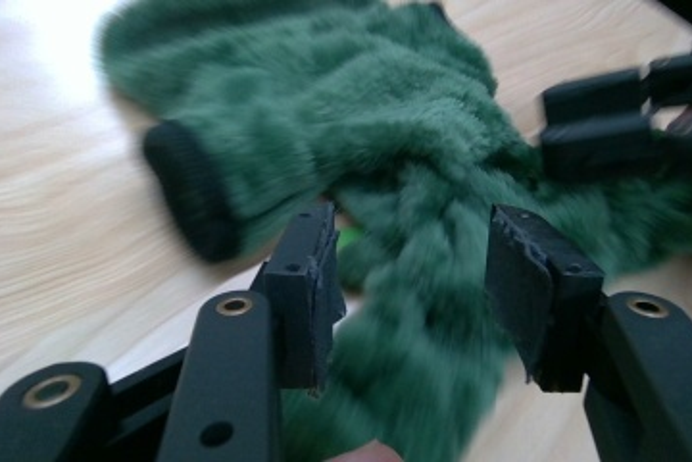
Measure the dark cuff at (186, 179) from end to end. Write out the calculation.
Real span ≈ 4.9 cm
Edges: (160, 122), (223, 258)
Span in the image = √((223 - 160)² + (258 - 122)²) = 150 px
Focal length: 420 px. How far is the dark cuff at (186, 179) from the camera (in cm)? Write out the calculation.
Depth = focal length × real span / span in the image = 420 × 4.9 / 150 = 13.7 cm
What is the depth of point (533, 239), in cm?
8.4
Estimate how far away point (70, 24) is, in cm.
19.0
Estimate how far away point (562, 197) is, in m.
0.173
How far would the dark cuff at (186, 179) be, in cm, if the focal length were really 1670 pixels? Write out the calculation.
Depth = focal length × real span / span in the image = 1670 × 4.9 / 150 = 54.6 cm
